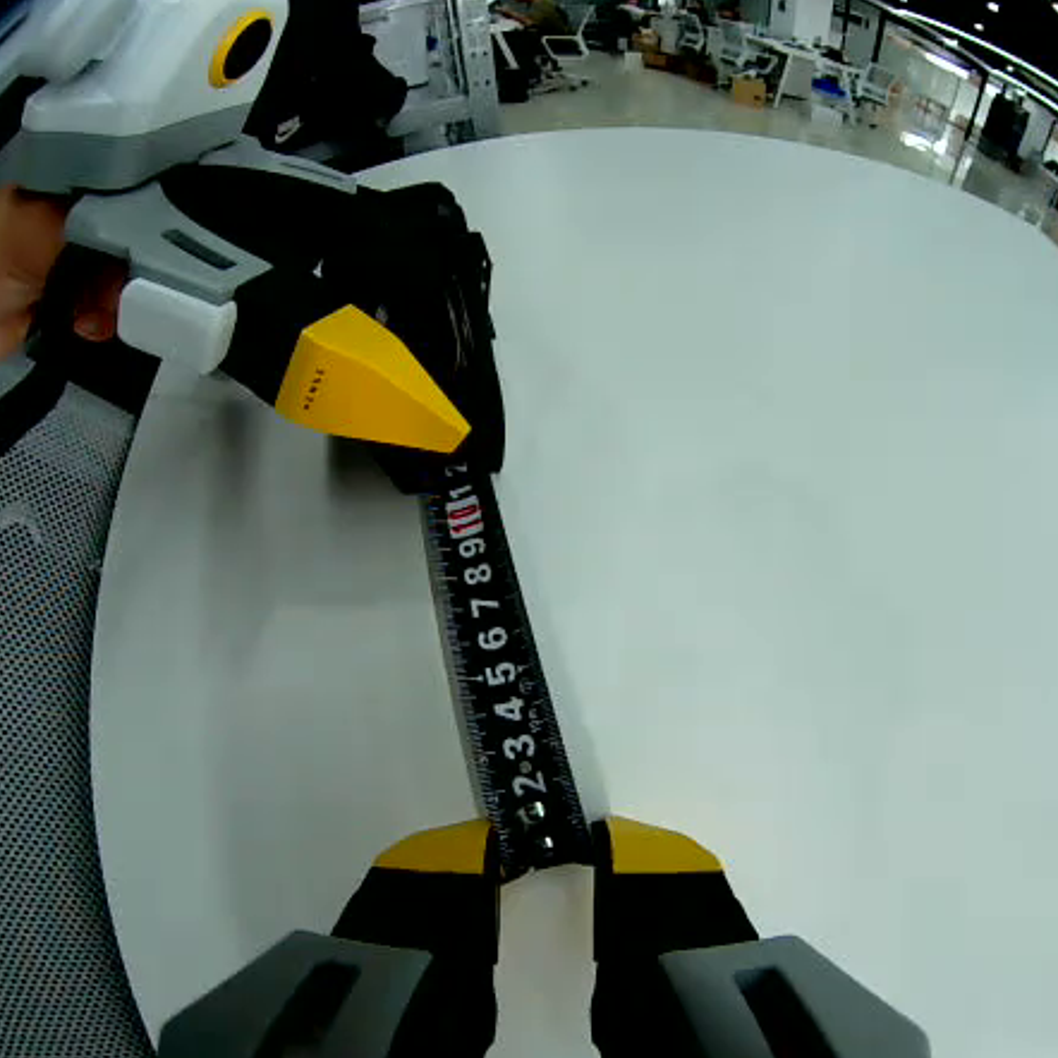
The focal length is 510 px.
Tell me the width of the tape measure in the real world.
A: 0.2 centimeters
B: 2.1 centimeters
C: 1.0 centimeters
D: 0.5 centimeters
B: 2.1 centimeters
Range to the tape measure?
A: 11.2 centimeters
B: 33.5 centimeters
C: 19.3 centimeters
A: 11.2 centimeters
